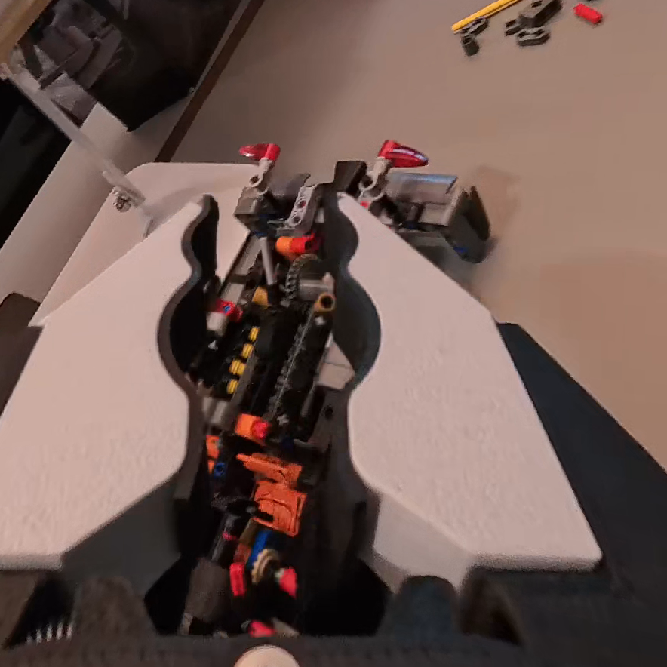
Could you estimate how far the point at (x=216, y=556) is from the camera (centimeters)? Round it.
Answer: 21cm
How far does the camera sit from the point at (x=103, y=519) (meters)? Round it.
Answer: 0.07m
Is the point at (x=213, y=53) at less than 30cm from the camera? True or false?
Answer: false
